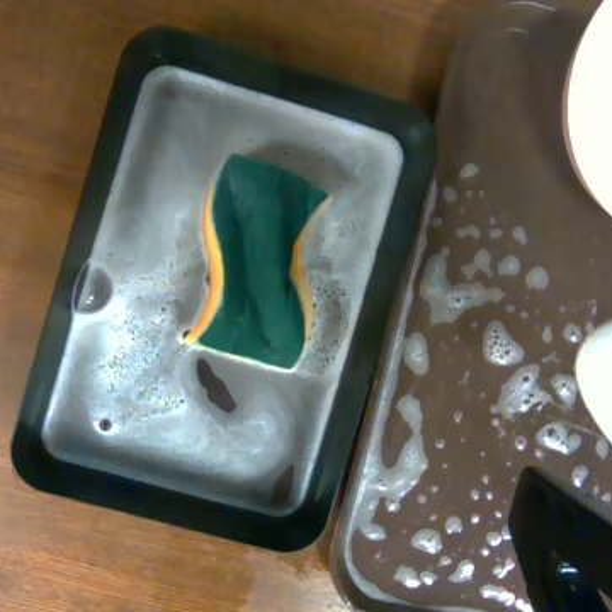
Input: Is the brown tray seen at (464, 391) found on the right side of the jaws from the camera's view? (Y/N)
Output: Y.
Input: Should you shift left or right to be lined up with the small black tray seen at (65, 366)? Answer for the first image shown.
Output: My answer: left.
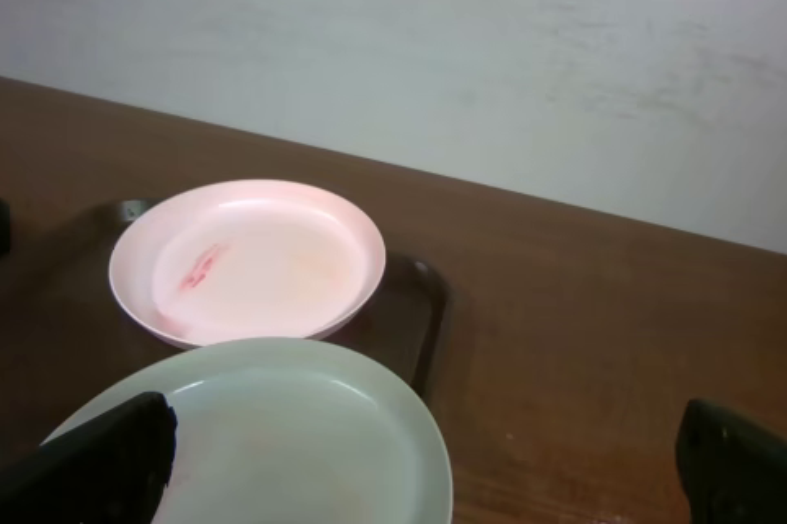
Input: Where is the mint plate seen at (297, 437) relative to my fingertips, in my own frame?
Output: 6.8 cm to the left, 14.9 cm down and 14.0 cm forward to get there.
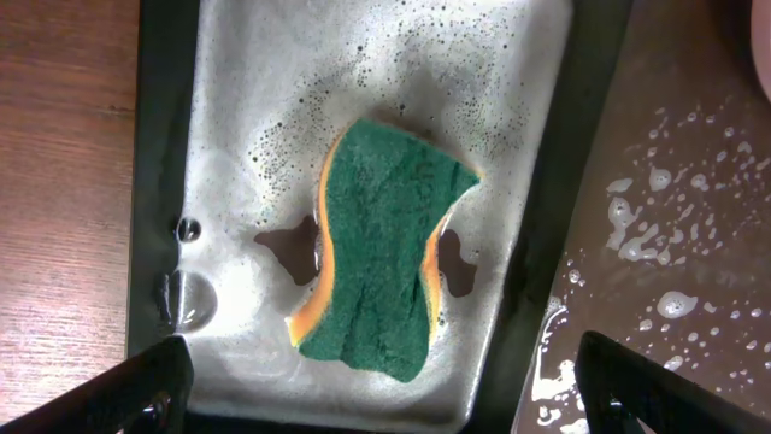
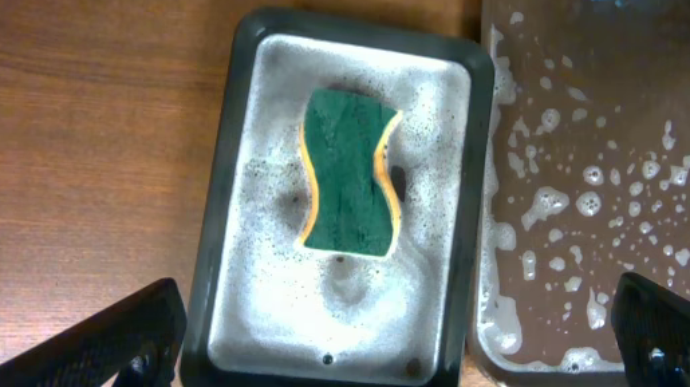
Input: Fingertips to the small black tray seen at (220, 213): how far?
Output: Close to 25.6 cm.
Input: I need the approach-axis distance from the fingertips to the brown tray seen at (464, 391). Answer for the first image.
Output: Approx. 23.1 cm.
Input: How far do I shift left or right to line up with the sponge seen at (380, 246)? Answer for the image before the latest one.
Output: Something like 0.2 cm to the left.
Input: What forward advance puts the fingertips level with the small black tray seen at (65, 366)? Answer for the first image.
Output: 21.9 cm from the fingertips.
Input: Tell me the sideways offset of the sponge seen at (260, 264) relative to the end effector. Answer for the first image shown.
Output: Looks like 1.0 cm to the right.
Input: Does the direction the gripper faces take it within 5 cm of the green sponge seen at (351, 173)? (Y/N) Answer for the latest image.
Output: N.
